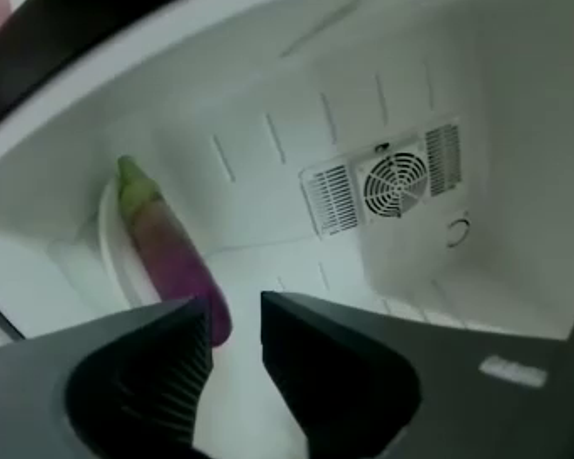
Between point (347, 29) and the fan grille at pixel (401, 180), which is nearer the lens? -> Point (347, 29)
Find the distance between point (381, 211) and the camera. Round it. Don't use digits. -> Thirty-two centimetres
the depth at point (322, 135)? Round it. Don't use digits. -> Twenty-five centimetres
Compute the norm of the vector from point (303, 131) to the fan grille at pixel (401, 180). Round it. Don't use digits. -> Fourteen centimetres
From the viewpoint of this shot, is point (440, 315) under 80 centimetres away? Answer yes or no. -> Yes
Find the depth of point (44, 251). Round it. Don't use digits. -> Ten centimetres
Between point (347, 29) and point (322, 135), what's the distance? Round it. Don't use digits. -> Eleven centimetres
